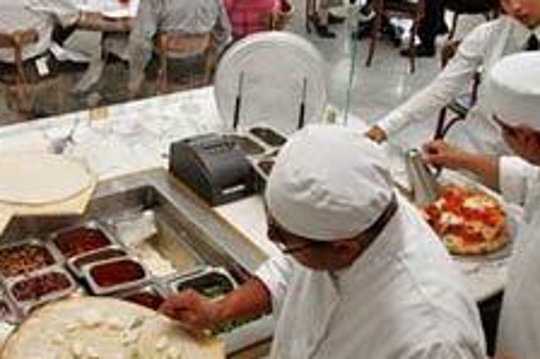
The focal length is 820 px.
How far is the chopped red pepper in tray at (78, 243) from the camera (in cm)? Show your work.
Edges: (54, 247), (108, 234)
True size ≈ 14.1 cm
Size in pixels = √((108 − 54)² + (247 − 234)²) = 56 px
Distance from the camera = focal length × true size ÷ size in pixels = 820 × 14.1 ÷ 56 = 206.5 cm
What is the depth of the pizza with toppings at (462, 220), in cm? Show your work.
Edges: (427, 219), (508, 220)
True size ≈ 21.2 cm
Size in pixels = √((508 − 427)² + (220 − 219)²) = 81 px
Distance from the camera = focal length × true size ÷ size in pixels = 820 × 21.2 ÷ 81 = 214.6 cm
